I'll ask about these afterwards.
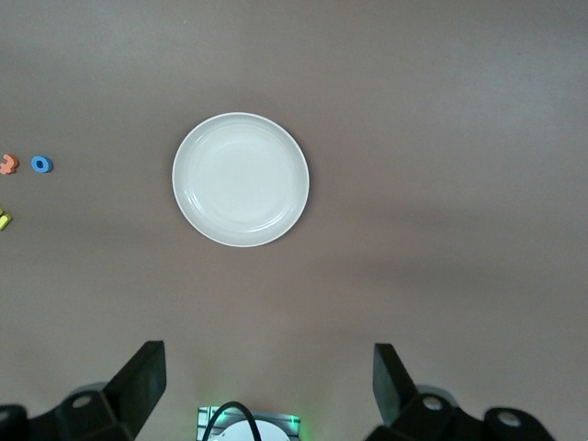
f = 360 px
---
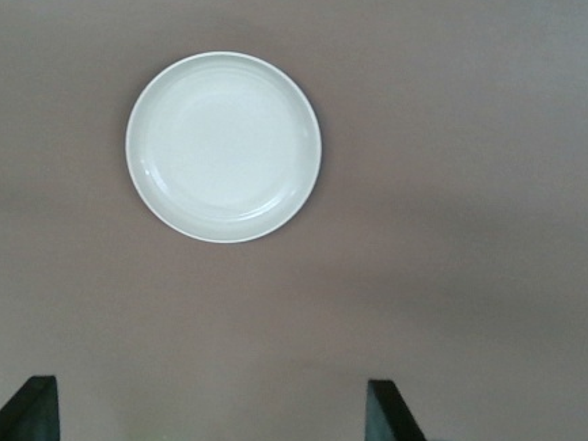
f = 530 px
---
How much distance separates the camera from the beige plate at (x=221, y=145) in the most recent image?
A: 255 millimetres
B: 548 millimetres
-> B: 548 millimetres
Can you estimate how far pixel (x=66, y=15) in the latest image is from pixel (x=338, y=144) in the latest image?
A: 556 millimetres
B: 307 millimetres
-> B: 307 millimetres
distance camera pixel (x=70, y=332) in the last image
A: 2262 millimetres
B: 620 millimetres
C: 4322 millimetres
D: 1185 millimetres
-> B: 620 millimetres
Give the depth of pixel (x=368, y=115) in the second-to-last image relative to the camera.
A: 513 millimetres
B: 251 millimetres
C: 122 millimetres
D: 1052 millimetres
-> A: 513 millimetres
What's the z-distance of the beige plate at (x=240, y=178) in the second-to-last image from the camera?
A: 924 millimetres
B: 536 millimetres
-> B: 536 millimetres
